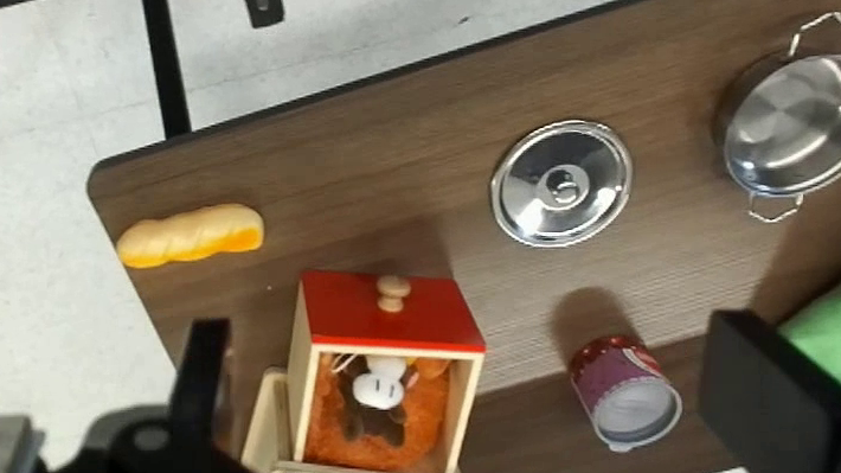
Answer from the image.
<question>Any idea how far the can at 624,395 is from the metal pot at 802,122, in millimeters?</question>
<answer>217</answer>
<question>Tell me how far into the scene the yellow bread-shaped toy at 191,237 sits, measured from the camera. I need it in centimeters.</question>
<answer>59.3</answer>
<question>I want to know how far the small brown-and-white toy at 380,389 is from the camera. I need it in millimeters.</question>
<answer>605</answer>
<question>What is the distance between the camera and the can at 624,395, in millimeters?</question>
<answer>619</answer>
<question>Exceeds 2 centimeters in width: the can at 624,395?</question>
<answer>yes</answer>
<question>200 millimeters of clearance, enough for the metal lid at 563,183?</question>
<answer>yes</answer>
